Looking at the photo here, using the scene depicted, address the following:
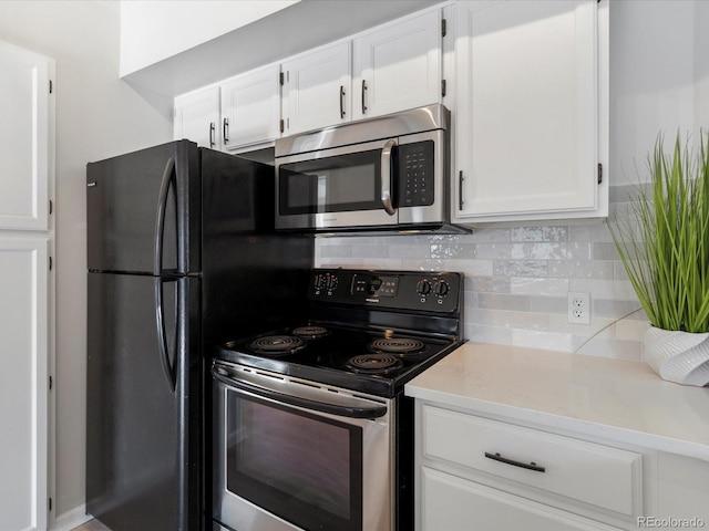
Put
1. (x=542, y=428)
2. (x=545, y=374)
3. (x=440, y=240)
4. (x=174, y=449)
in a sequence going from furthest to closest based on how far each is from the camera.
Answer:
(x=440, y=240), (x=174, y=449), (x=545, y=374), (x=542, y=428)

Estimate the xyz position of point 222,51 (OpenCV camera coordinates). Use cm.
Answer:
(-59, -95, 180)

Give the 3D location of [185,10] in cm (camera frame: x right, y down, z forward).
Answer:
(-75, -113, 179)

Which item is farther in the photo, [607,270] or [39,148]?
[39,148]

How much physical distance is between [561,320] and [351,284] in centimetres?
89

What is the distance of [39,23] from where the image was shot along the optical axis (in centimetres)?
181

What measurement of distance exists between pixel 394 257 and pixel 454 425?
936mm

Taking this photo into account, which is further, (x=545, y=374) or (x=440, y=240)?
(x=440, y=240)

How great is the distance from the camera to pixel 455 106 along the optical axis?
1.43 meters

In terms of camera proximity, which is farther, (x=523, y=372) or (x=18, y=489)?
(x=18, y=489)

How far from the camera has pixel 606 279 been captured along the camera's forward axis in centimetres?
145

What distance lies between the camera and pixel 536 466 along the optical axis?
3.21 ft

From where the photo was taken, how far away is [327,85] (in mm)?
1717

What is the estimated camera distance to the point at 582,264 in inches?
58.7

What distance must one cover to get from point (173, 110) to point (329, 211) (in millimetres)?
1349

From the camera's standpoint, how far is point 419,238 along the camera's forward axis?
1.83 meters

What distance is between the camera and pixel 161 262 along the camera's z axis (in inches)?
57.1

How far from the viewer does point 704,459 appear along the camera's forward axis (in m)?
0.81

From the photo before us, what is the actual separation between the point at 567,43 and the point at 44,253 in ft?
7.12

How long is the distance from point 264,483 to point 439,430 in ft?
2.26

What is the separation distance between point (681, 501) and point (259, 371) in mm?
1157

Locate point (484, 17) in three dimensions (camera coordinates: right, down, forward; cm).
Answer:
(44, -84, 137)

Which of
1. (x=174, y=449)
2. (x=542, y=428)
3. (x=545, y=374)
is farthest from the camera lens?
(x=174, y=449)
